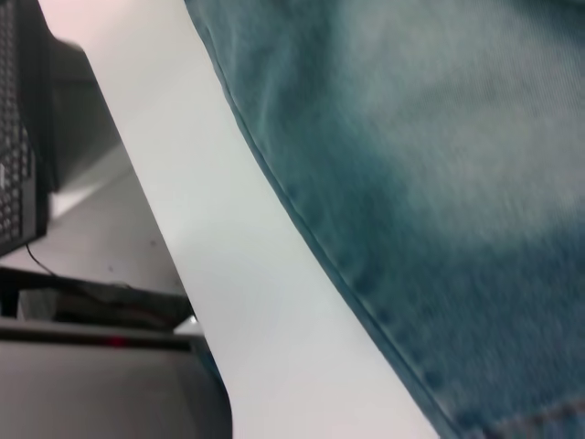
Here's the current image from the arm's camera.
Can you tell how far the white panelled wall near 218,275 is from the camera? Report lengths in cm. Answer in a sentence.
I can't find the white panelled wall in this picture.
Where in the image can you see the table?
229,238
